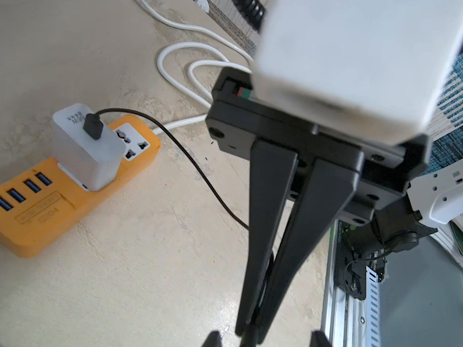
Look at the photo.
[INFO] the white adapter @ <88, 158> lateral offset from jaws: Left 14.4 centimeters
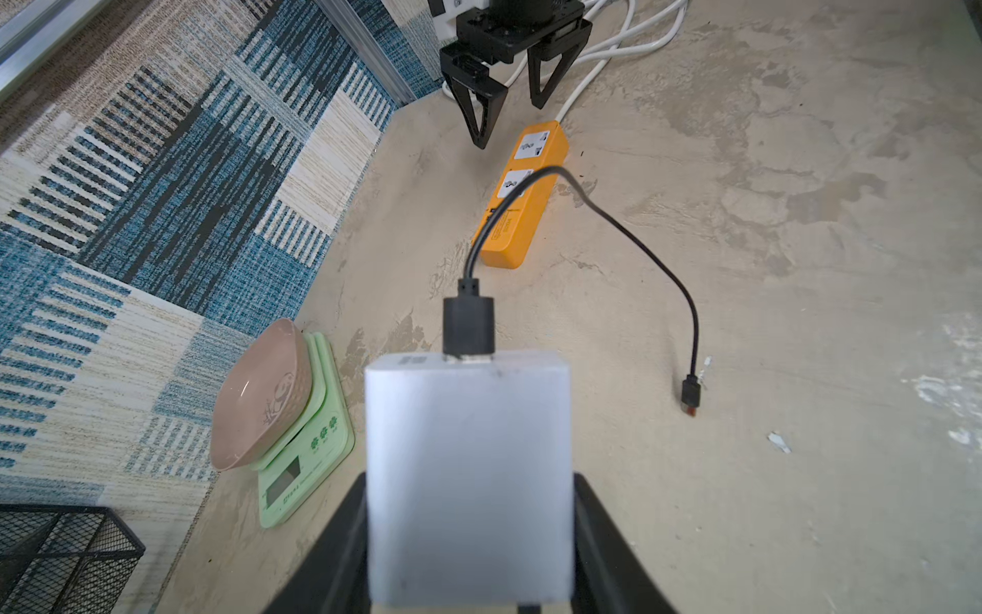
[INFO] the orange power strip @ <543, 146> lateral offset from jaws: Right 7.2 centimeters
